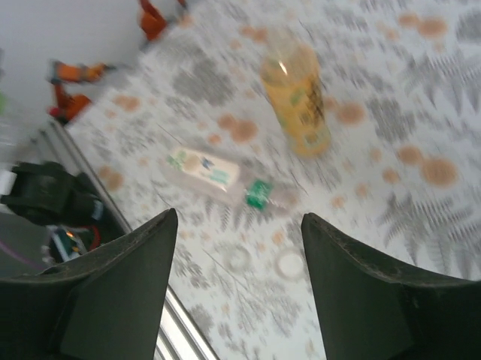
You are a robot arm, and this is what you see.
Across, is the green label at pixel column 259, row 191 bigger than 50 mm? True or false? false
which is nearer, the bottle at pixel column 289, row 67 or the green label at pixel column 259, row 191 I'd say the bottle.
